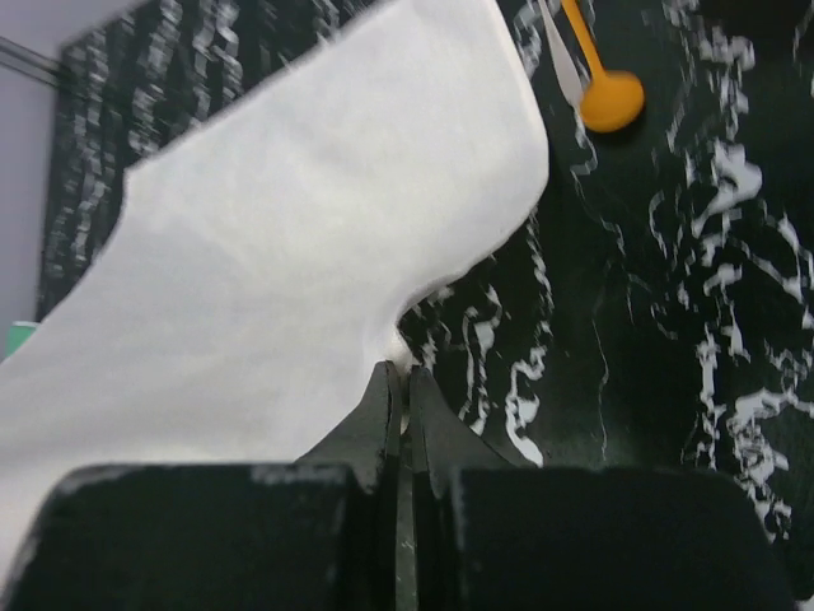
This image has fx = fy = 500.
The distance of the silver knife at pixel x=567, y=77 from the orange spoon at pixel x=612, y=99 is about 44 millimeters.
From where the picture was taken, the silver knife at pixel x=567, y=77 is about 357 millimeters away.
